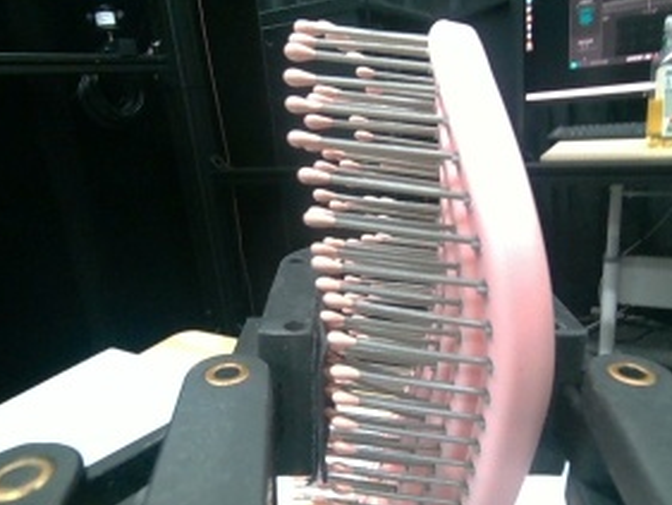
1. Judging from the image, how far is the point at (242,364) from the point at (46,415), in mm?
456 millimeters
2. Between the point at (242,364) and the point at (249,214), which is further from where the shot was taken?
the point at (249,214)
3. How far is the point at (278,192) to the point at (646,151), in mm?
889 millimeters
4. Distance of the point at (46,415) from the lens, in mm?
447 millimeters
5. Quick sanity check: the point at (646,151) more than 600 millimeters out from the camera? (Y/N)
Y
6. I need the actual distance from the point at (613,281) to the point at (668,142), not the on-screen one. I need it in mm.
528 millimeters
